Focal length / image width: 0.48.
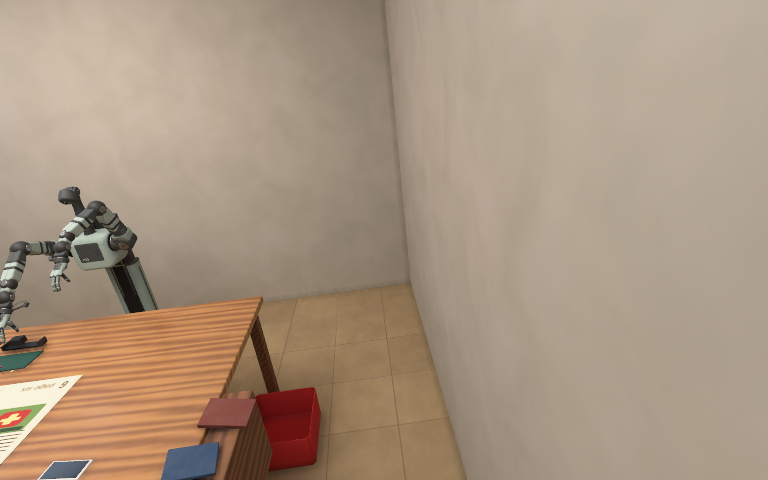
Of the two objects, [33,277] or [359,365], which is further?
[33,277]

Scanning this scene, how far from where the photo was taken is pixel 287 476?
6.486 ft

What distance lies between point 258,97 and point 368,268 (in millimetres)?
1726

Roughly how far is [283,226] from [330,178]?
0.608 meters

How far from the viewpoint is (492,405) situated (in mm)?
1195

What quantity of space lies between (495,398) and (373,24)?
2690mm

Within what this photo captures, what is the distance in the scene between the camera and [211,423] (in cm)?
139.0

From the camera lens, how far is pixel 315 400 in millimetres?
2211

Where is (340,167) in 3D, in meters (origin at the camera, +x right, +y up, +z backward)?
(-0.366, 0.611, -3.197)

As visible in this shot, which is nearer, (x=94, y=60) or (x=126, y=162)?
(x=94, y=60)

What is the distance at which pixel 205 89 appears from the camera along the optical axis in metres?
2.892

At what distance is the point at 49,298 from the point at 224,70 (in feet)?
8.702

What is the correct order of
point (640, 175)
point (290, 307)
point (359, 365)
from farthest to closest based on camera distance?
point (290, 307), point (359, 365), point (640, 175)

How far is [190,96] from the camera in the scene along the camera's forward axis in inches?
114.27

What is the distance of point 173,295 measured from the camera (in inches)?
139.28

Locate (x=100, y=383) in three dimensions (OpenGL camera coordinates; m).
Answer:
(-1.258, -0.637, -1.685)

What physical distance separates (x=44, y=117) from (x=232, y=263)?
175.4cm

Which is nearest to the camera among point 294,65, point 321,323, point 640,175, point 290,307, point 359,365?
point 640,175

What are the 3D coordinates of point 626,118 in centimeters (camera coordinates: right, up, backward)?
(27.6, 13.8, -43.2)

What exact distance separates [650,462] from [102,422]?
1.793 meters

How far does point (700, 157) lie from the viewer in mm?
344

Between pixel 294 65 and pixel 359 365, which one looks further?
pixel 294 65

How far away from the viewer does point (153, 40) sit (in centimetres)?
274.3
